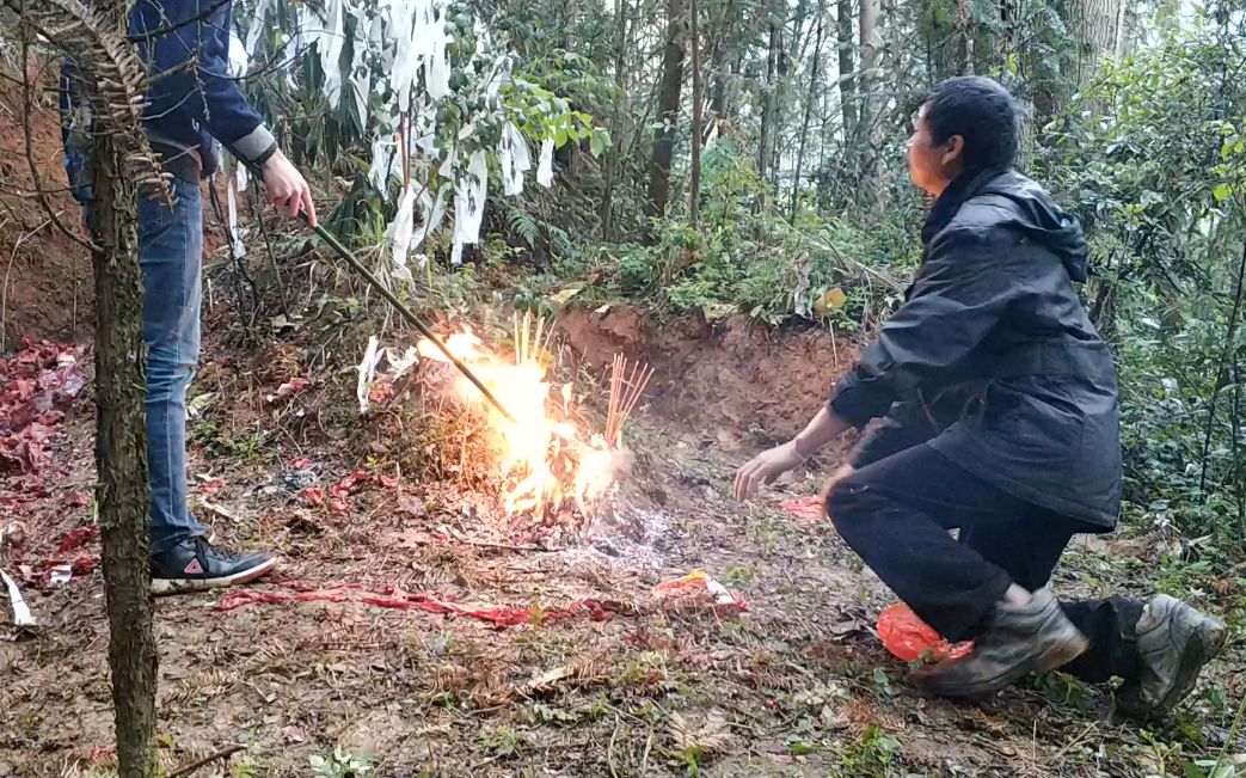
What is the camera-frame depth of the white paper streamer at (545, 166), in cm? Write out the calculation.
Opposite edges: (546, 139), (545, 187)
Actual size across the view ≈ 28.8 cm
Apparent size = √((546 − 545)² + (187 − 139)²) = 48 px
Focal length ≈ 890 px
Distance = focal length × actual size ÷ apparent size = 890 × 28.8 ÷ 48 = 534.0 cm
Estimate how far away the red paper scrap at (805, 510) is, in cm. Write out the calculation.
Opposite edges: (780, 507), (823, 503)
Actual size across the view ≈ 21.4 cm
Apparent size = √((823 − 780)² + (507 − 503)²) = 43 px
Distance = focal length × actual size ÷ apparent size = 890 × 21.4 ÷ 43 = 442.9 cm
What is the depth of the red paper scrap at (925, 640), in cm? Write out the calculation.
Opposite edges: (881, 611), (961, 657)
Actual size across the view ≈ 28.0 cm
Apparent size = √((961 − 881)² + (657 − 611)²) = 92 px
Distance = focal length × actual size ÷ apparent size = 890 × 28.0 ÷ 92 = 270.9 cm
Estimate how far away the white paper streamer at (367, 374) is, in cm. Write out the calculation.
Opposite edges: (376, 335), (358, 410)
Actual size across the view ≈ 37.1 cm
Apparent size = √((376 − 358)² + (410 − 335)²) = 77 px
Distance = focal length × actual size ÷ apparent size = 890 × 37.1 ÷ 77 = 428.8 cm
